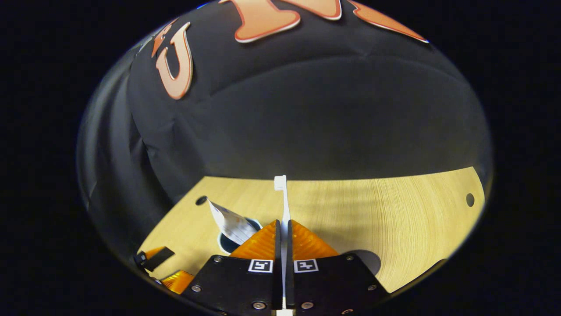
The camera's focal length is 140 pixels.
Prompt: Which is the more faraway one, the spot at (355, 83) or the spot at (205, 81)?
Response: the spot at (205, 81)

Prompt: What's the range from the camera to the spot at (253, 187)? I need it in cm.
Response: approx. 42.7 cm

Prompt: Estimate the camera's range to the spot at (347, 147). I need it in cm.
Response: approx. 25.9 cm

Prompt: What's the extra depth of the spot at (189, 238) beyond the spot at (344, 122)? I need it in cm.
Response: approx. 5.6 cm

Prompt: Range to the spot at (306, 141)? I need it in cm.
Response: approx. 28.5 cm

Prompt: How far is it from the spot at (306, 141) over to the spot at (205, 81)? I need it in cm.
Response: approx. 29.5 cm

Prompt: If you measured straight from the spot at (344, 122) to the spot at (189, 238) with a ruler, what would you get? I need it in cm.
Response: approx. 50.9 cm

